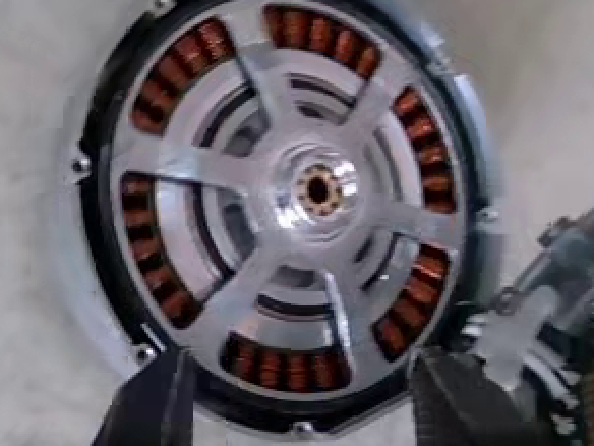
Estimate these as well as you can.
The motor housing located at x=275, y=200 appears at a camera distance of 167 millimeters.
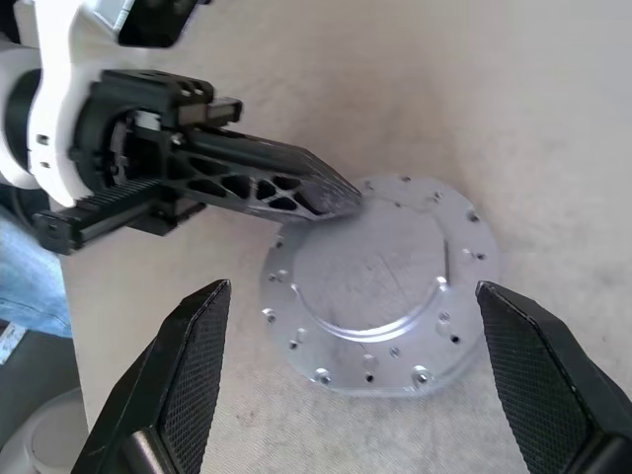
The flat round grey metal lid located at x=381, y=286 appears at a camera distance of 146 millimeters.
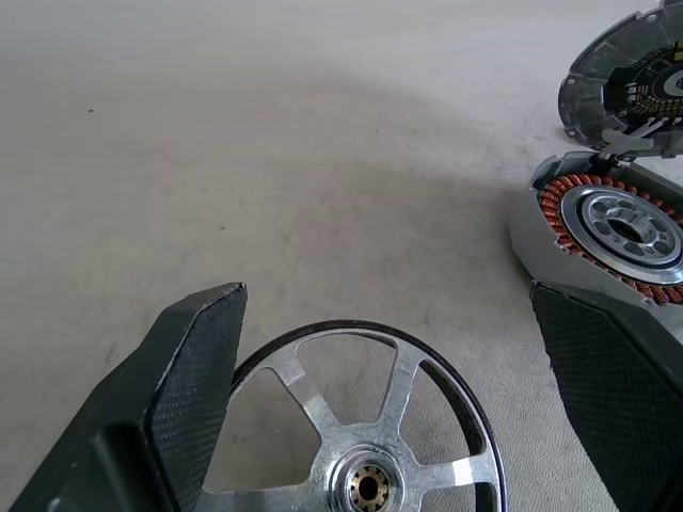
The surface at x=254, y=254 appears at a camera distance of 168 millimeters.
